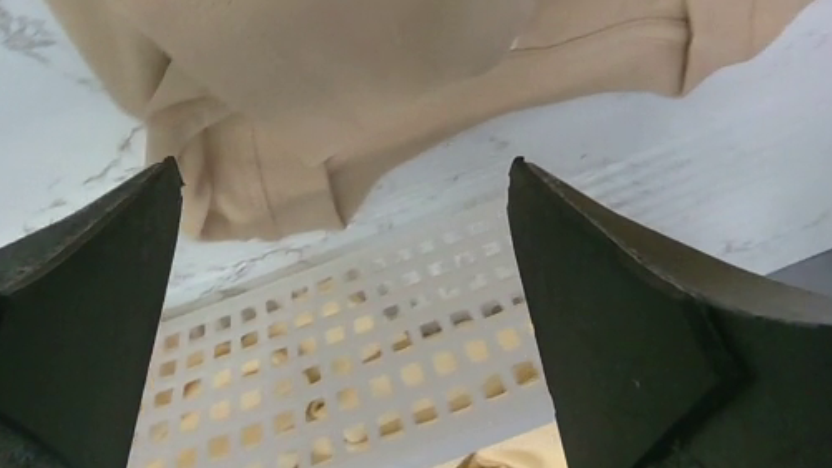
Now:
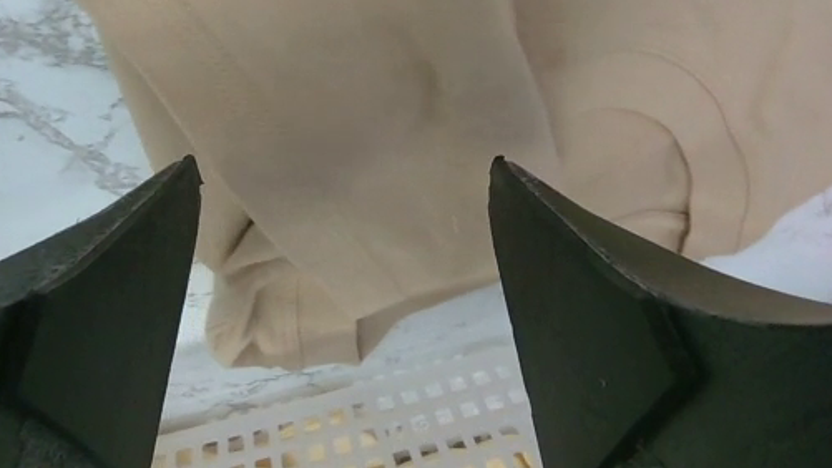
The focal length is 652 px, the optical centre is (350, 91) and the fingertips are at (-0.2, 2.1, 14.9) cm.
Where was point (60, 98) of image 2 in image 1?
out of view
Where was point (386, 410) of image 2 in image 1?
[384, 287]
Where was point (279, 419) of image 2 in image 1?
[269, 298]
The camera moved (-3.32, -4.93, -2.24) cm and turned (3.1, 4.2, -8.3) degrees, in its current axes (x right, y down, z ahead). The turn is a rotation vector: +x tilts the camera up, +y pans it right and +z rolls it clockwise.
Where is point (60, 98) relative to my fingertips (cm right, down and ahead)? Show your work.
Same point in image 1: out of view, so can't triangulate
Depth ≈ 19.0 cm
Right of the camera = (x − centre x) × depth / focal length = (60 − 350) × 19.0 / 652 = -8.5 cm
Down from the camera = (y − centre y) × depth / focal length = (98 − 91) × 19.0 / 652 = 0.2 cm
From the fingertips = (right, down, depth) − fingertips = (-8.5, 0.2, 19.0) − (-0.2, 2.1, 14.9) = (-8.3, -1.9, 4.1) cm
If I closed now, would that point be between the fingertips? no
